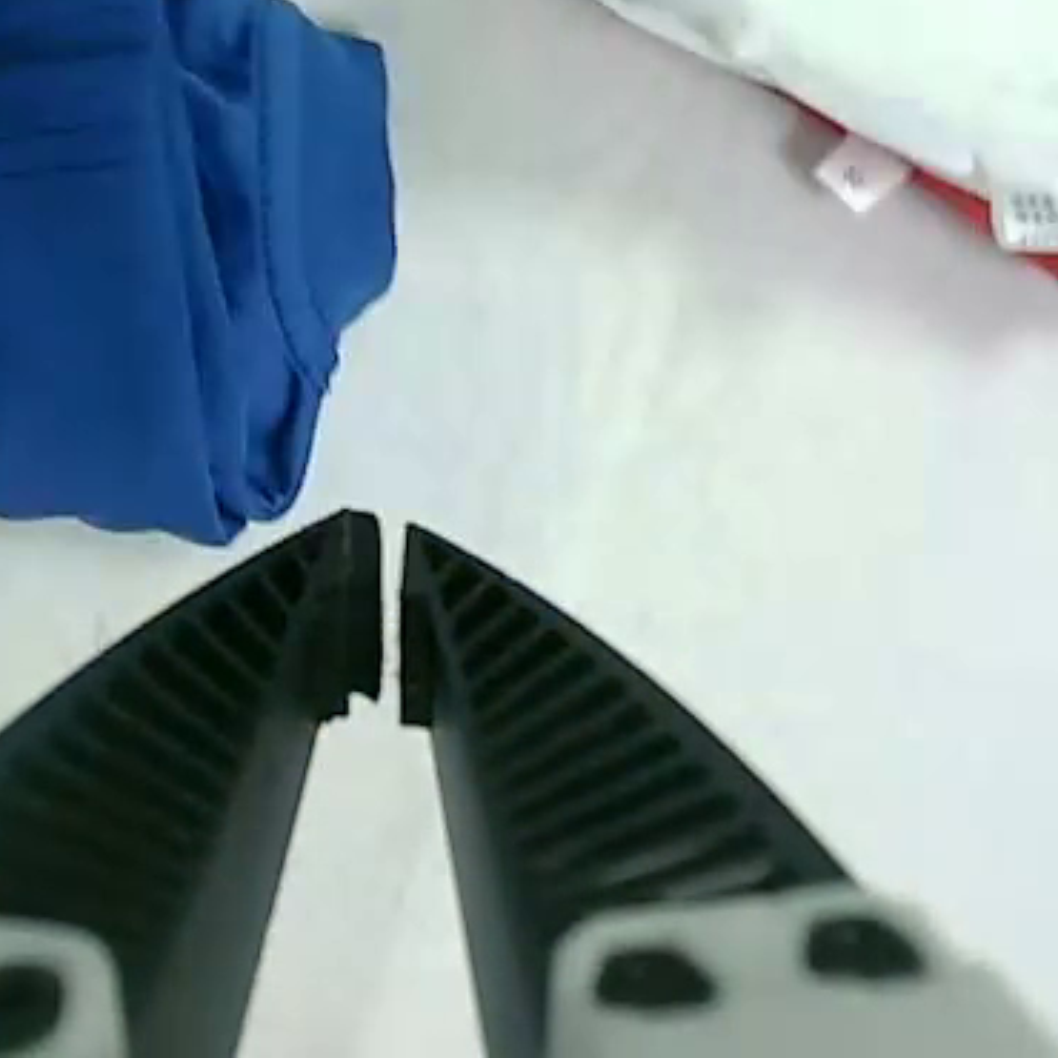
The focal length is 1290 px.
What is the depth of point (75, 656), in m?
0.25
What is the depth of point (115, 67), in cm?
21.0
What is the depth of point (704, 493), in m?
0.26
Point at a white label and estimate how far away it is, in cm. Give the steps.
Position in the image: (862, 172)
Edges: (837, 145), (888, 196)
Span in the image = sqrt((888 - 837)^2 + (196 - 145)^2) = 72 px
Actual span ≈ 1.4 cm
Depth = focal length * actual span / span in the image = 1290 * 1.4 / 72 = 25.1 cm
